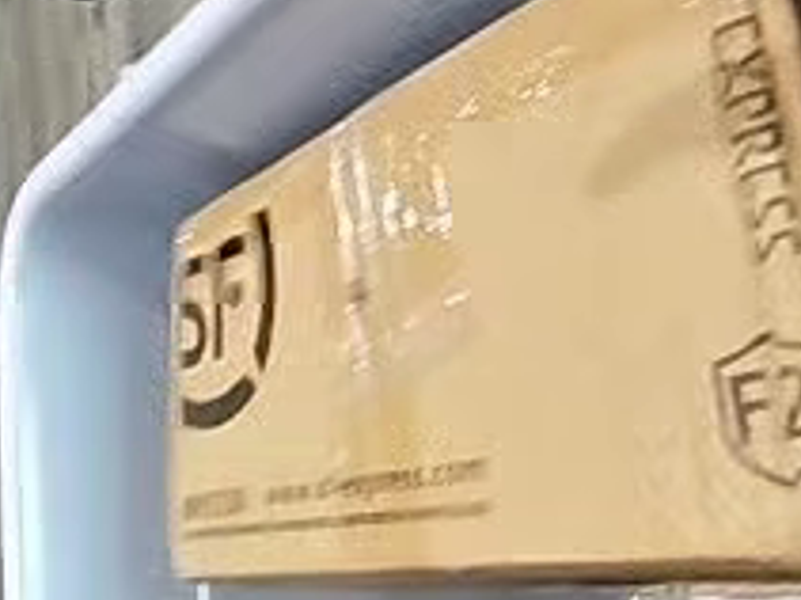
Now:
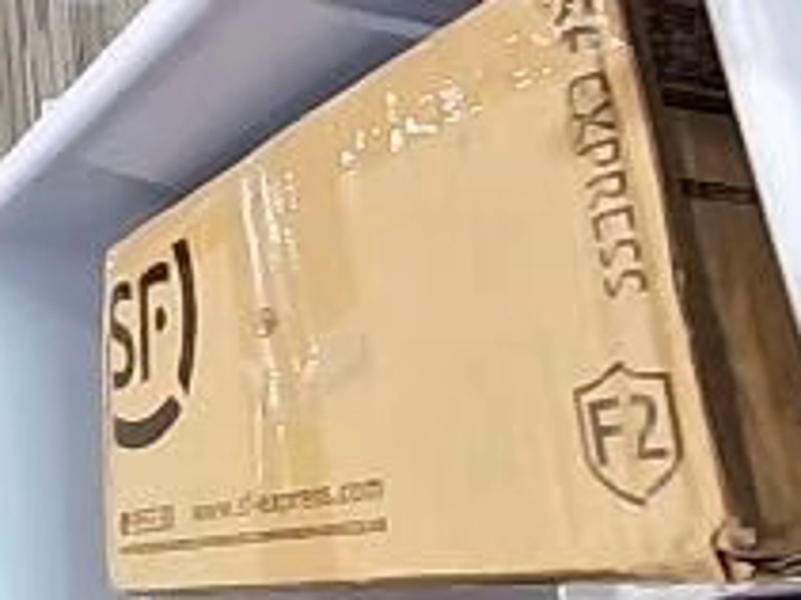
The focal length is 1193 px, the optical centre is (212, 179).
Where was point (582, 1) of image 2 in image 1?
out of view
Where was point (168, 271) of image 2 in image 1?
[245, 244]
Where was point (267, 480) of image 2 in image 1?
[351, 461]
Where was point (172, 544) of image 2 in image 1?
[243, 529]
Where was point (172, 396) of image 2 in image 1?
[246, 375]
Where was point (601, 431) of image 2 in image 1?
[744, 406]
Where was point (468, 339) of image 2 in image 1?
[586, 311]
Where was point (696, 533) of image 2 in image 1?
out of view
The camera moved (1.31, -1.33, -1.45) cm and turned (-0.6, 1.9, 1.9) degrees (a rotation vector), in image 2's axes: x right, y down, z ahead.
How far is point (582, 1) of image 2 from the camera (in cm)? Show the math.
Match in image 1: out of view, so can't triangulate
Depth ≈ 23.8 cm
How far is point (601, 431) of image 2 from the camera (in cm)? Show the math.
Match in image 1: (744, 406)
Lens distortion: small
Without the rotation = (744, 406) rotated by (0.6, -1.9, -1.9) degrees = (703, 373)
Shift in x = 703 − 601 = 102 px
Pixels from centre = 703 − 212 = 491 px
Depth = (focal length × move right − pixels from centre × move ahead) / shift = (1193 × 1.31 − 491 × (-1.45)) / 102 = (1562.83 − (-711.95)) / 102 = 2274.78 / 102 = 22.3 cm
